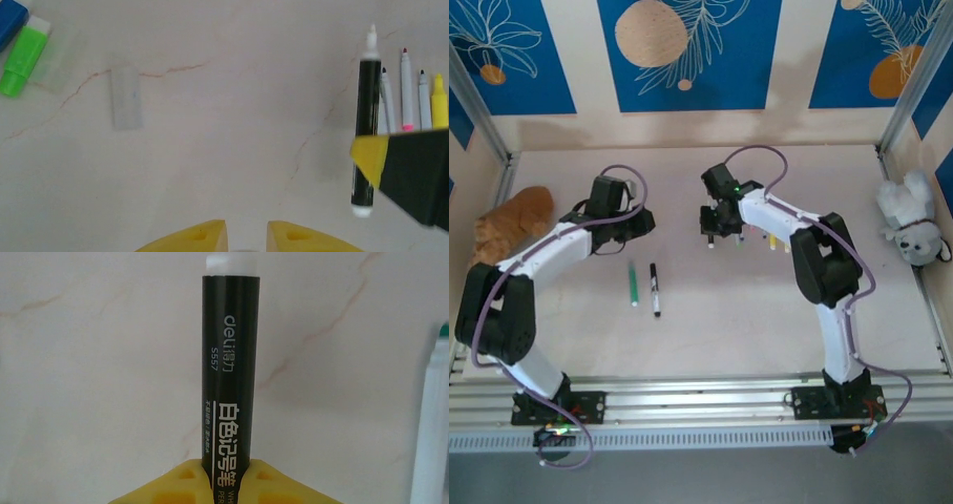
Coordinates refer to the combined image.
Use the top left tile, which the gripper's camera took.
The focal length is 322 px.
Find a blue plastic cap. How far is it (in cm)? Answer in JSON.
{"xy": [3, 20], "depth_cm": 15.3}
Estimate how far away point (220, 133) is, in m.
0.22
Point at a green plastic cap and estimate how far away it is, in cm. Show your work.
Location: (22, 55)
Edge pixels: (4, 95), (42, 20)
Size in pixels = sqrt((42 - 4)**2 + (95 - 20)**2) = 84 px
Actual size ~ 4.2 cm
Distance = focal length * actual size / size in pixels = 322 * 4.2 / 84 = 16.1 cm
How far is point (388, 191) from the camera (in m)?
0.20
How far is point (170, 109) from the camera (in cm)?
20.5
